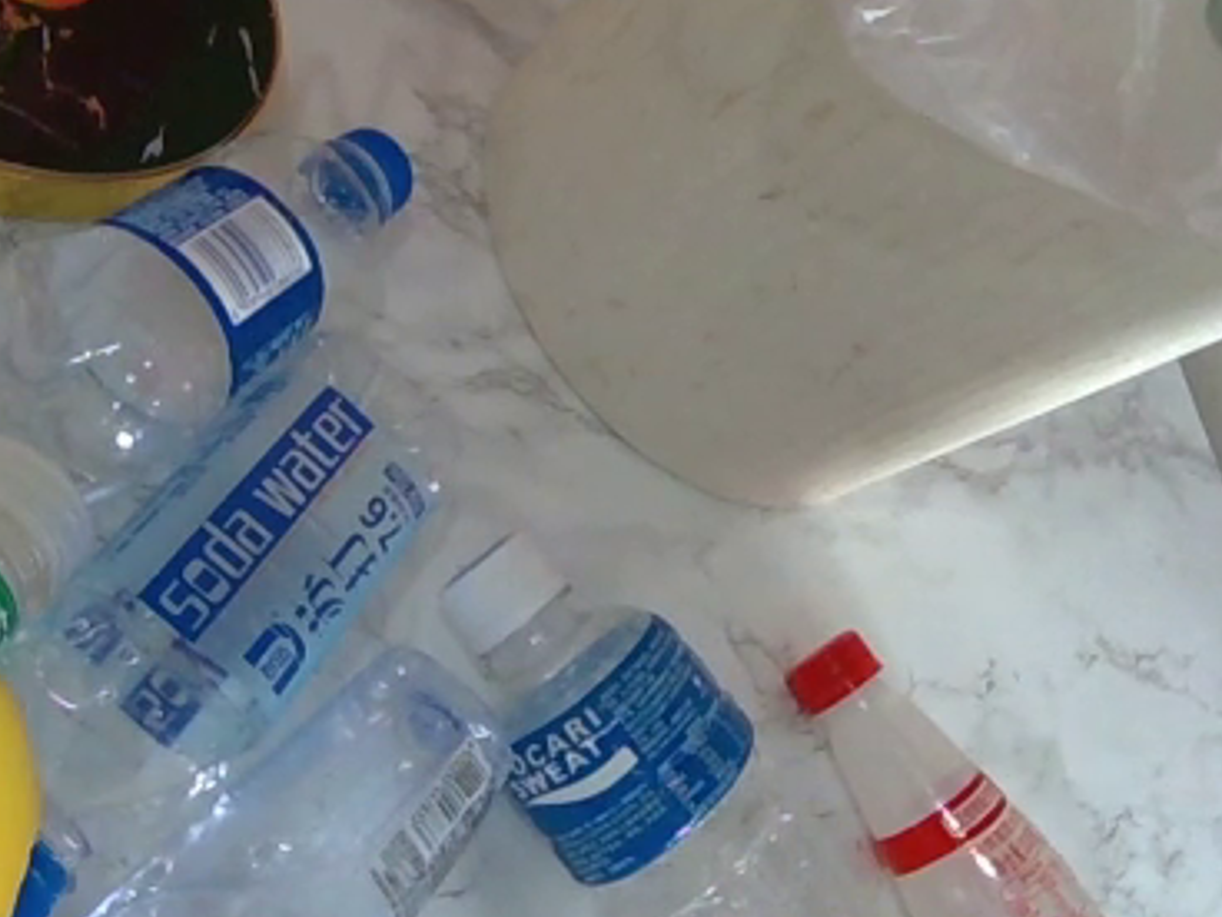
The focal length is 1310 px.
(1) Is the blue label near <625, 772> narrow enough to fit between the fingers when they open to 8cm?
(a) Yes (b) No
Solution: a
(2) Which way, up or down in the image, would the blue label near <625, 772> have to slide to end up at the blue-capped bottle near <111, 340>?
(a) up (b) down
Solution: a
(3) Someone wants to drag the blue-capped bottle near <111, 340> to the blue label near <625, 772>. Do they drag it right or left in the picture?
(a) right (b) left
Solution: a
